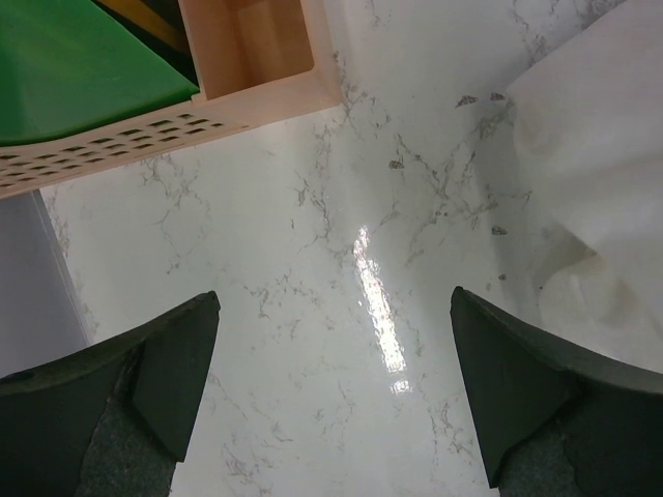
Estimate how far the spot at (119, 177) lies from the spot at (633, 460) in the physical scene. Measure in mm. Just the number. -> 354
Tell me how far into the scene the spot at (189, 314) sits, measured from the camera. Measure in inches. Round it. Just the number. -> 5
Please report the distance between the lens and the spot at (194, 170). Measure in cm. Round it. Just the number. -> 31
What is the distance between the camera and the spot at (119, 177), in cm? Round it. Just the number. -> 32
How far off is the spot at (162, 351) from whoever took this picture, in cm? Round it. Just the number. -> 10
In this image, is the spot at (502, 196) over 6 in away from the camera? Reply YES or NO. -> YES
